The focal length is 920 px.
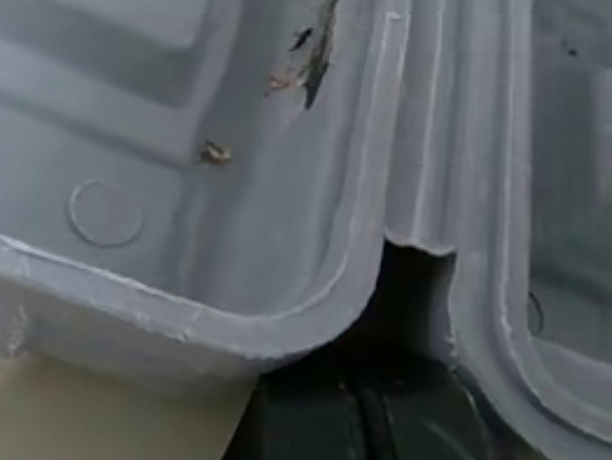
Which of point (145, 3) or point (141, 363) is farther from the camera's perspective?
point (145, 3)

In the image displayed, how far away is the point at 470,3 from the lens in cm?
10.1

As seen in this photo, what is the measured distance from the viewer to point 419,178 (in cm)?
8.9

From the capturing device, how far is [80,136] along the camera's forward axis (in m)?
0.10

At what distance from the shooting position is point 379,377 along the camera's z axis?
78 mm

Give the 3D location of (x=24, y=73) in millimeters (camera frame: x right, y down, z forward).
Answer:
(-32, -17, 103)

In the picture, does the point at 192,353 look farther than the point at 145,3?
No

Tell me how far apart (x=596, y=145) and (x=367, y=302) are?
5.4cm

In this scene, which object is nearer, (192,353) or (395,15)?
(192,353)

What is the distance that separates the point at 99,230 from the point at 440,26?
4.2cm

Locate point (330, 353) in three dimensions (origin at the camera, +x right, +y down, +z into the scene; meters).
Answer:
(0.002, 0.011, 0.082)

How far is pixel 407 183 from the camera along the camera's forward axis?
0.09 meters

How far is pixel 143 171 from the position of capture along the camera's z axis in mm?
102

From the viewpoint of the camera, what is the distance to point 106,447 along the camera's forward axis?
9.1 cm

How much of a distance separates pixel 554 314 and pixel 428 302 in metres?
0.04

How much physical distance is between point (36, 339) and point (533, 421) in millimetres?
45

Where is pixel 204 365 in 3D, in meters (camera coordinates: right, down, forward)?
(-0.009, 0.012, 0.078)

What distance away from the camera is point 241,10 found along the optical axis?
118 mm

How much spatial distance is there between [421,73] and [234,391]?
0.122 ft

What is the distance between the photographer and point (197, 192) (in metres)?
0.10

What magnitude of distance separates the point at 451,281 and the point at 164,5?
52 millimetres
